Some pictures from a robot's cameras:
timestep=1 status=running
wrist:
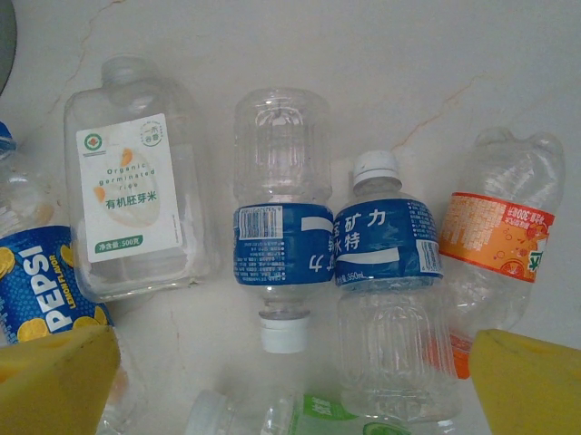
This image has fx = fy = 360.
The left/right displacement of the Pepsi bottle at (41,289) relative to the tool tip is 15.1cm to the left.
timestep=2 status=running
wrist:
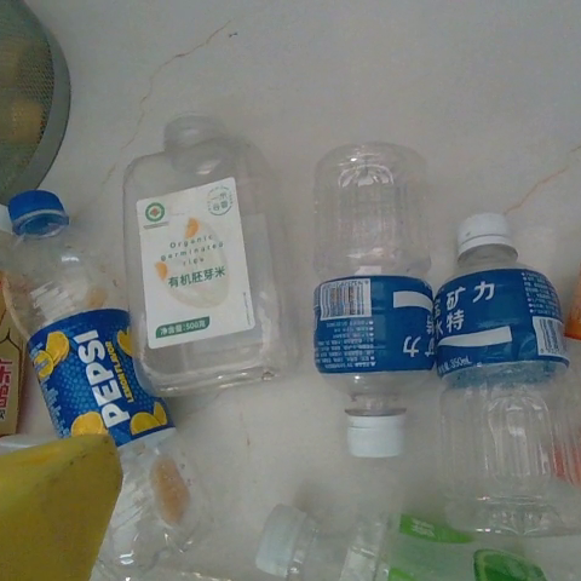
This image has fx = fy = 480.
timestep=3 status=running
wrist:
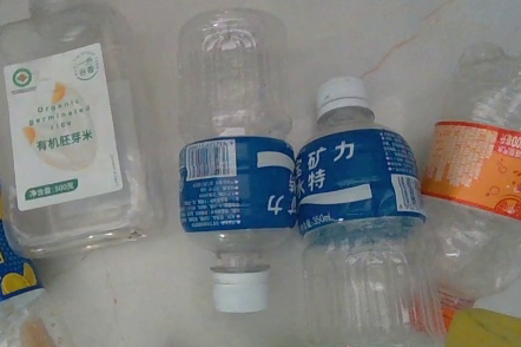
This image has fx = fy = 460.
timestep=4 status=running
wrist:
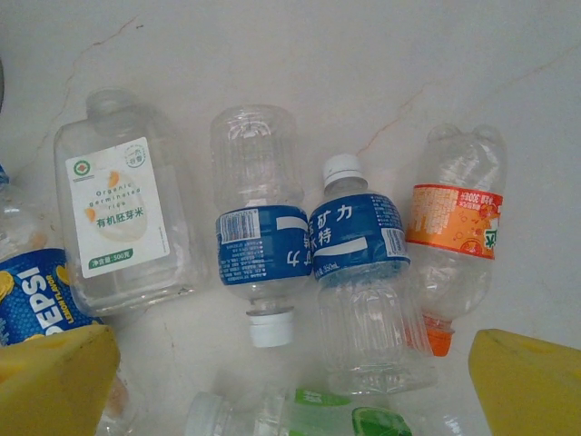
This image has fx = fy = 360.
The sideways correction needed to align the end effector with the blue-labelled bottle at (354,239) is 3.8cm to the right.
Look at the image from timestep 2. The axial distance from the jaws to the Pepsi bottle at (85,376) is 13.2cm.
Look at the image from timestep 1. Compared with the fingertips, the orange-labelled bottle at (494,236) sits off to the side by 11.7cm to the right.
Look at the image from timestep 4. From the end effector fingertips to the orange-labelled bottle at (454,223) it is 17.2cm.
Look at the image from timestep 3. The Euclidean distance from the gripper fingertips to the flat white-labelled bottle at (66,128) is 19.0cm.
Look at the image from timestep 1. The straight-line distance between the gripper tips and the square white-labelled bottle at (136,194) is 16.6cm.
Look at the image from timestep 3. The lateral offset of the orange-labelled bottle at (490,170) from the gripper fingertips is 13.4cm to the right.
